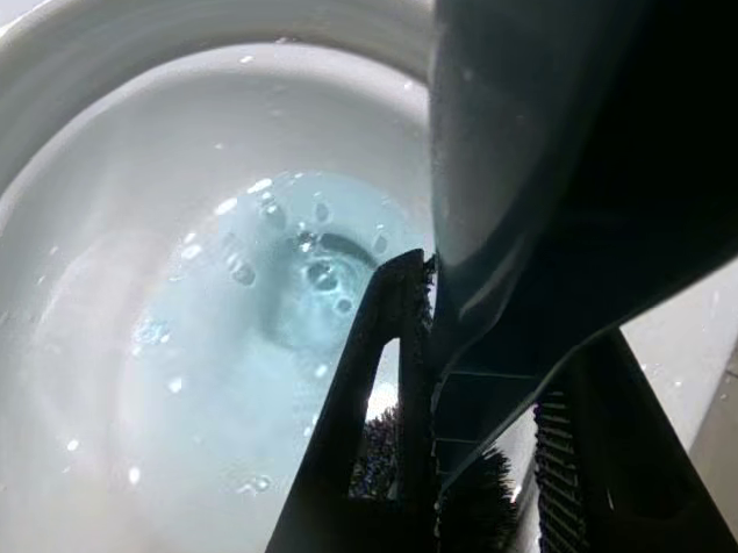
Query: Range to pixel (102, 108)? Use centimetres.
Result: Roughly 36.8 centimetres
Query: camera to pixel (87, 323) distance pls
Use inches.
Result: Roughly 15.9 inches
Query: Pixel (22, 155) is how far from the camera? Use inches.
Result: Roughly 14.0 inches
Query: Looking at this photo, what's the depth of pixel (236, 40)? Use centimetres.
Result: Roughly 36.2 centimetres
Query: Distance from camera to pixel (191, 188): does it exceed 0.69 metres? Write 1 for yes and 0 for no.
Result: 0
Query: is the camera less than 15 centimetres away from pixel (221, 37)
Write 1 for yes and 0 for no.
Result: 0
